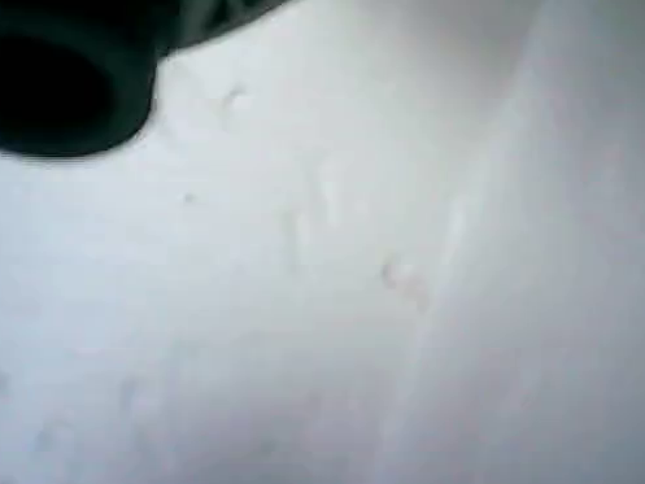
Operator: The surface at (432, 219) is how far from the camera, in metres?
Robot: The range from the camera to the surface at (432, 219) is 0.229 metres.
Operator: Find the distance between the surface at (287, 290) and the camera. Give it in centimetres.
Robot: From the viewpoint of this photo, the surface at (287, 290) is 22.8 centimetres away.
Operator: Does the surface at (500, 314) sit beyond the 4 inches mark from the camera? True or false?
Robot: True
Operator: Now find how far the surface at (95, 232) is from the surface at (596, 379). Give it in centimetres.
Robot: distance from the surface at (596, 379) to the surface at (95, 232) is roughly 20.8 centimetres
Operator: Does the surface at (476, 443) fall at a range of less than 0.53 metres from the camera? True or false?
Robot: True
